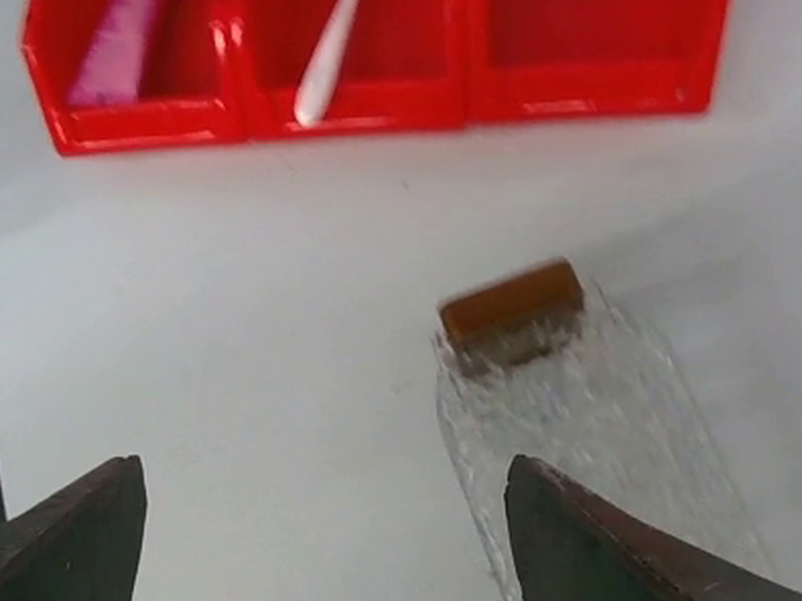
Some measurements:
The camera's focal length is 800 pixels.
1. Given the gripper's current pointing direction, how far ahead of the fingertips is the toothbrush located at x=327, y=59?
About 32.1 centimeters
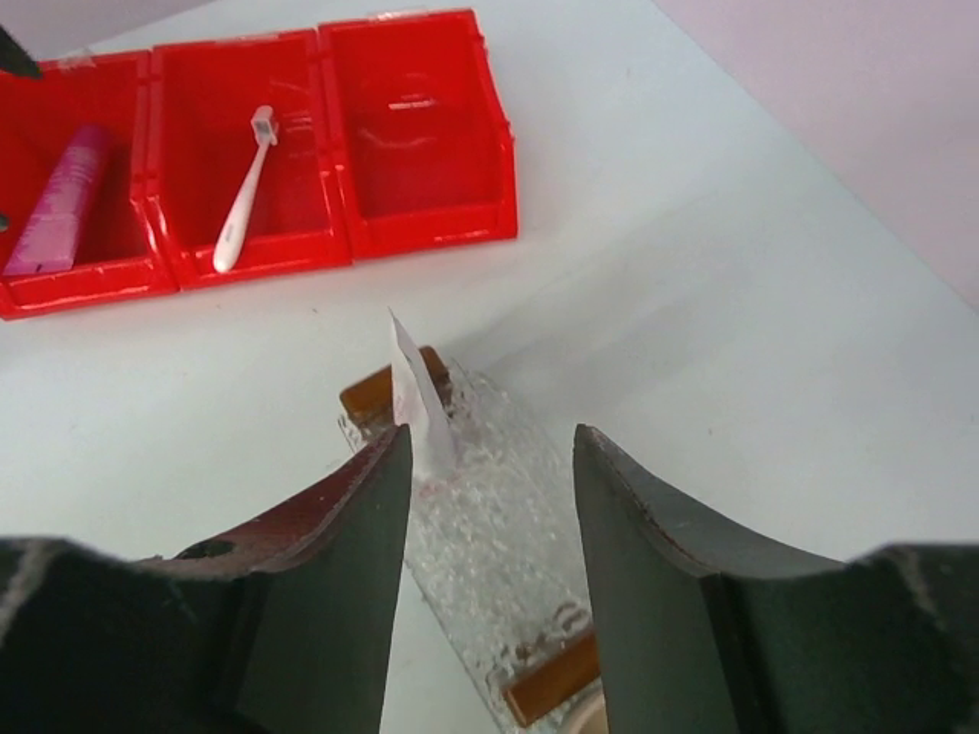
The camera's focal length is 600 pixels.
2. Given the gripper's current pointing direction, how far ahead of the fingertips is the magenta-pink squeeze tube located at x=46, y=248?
About 24.2 centimeters
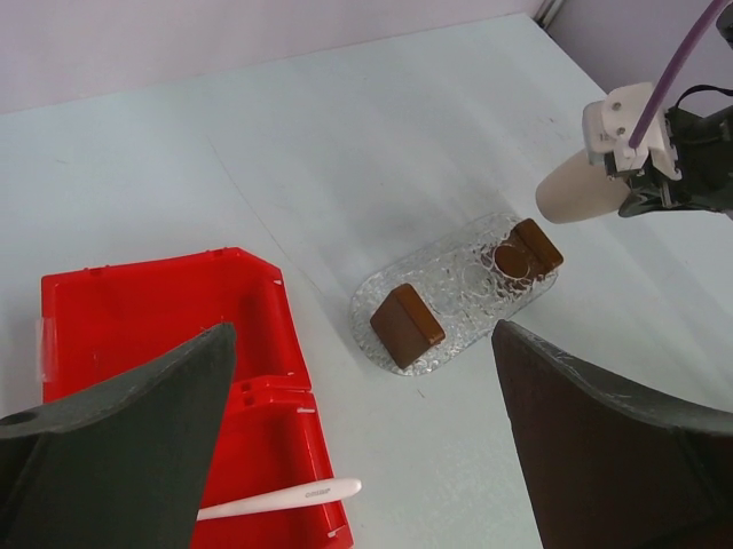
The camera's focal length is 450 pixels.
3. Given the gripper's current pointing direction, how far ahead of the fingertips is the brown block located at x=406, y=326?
About 13.4 centimeters
